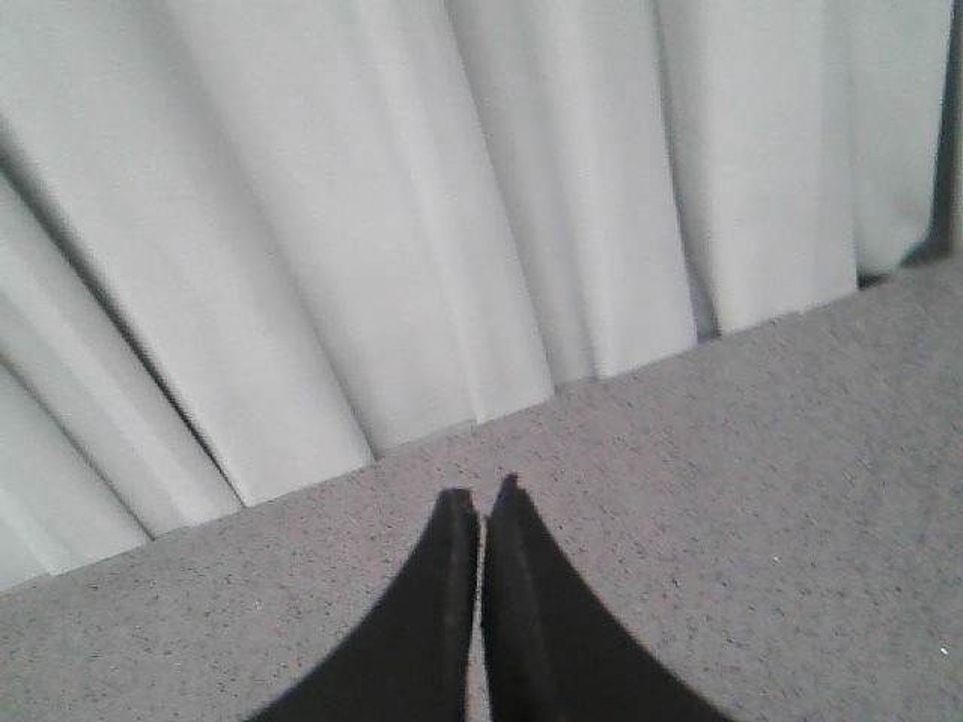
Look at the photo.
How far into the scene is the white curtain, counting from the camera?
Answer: Around 0.475 meters.
